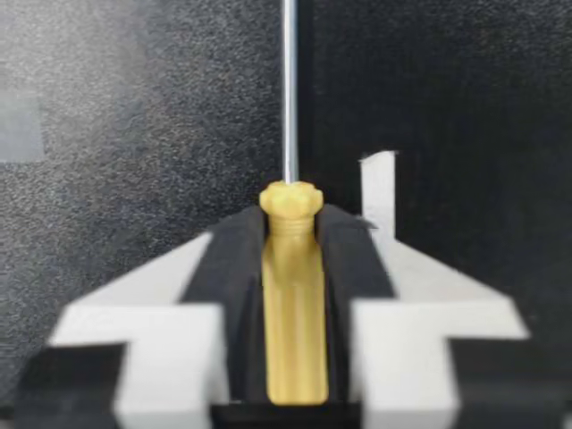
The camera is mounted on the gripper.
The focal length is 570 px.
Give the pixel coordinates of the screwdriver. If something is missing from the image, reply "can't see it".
(x=294, y=296)
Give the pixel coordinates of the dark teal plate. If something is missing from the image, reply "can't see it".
can't see it
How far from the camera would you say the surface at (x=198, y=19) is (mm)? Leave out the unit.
157
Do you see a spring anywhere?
No
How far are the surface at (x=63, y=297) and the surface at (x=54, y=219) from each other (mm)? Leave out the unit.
25
